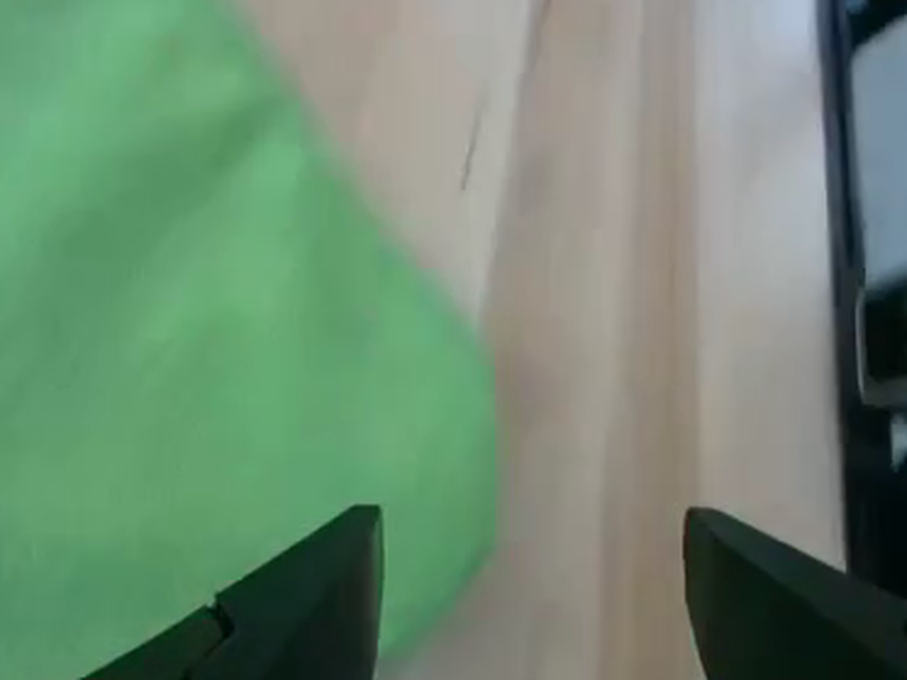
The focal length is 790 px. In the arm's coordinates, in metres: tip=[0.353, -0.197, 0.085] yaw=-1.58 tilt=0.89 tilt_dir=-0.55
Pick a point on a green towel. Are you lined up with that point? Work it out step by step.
Green towel: at (74, 349)
Spot straight below the gripper: (324, 602)
Offset right in the picture ≈ -0.057 m
Offset up in the picture ≈ 0.045 m
Picture right, in the arm's axes = (cos(yaw), sin(yaw)) = (cos(-1.58), sin(-1.58)) = (-0.009, -1.000)
Picture up, in the arm's axes = (-sin(yaw), cos(yaw)) = (1.000, -0.009)
Move = offset right × picture right + offset up × picture up = -0.057 × (-0.009, -1.000) + 0.045 × (1.000, -0.009) = (0.046, 0.057) m
Target = tip + move = (0.353, -0.197) + (0.046, 0.057) = (0.399, -0.140) m
Distance to move = √(0.046² + 0.057²) = 0.073 m
Lined up (within 0.02 m)? 0.073 ≥ 0.02, so no
